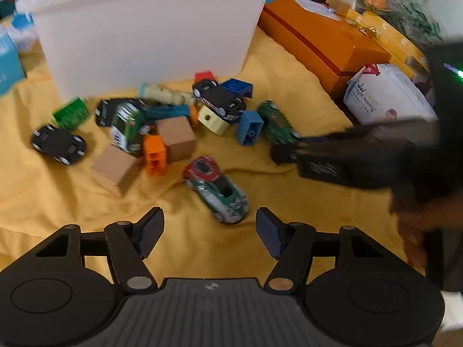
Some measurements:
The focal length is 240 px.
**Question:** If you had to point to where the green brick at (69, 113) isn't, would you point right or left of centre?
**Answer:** right

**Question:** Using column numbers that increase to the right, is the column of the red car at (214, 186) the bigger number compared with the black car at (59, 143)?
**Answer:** yes

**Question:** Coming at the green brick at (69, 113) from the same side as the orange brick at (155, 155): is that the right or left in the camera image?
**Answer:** right

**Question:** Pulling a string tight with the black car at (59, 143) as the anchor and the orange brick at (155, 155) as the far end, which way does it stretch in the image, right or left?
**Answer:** right

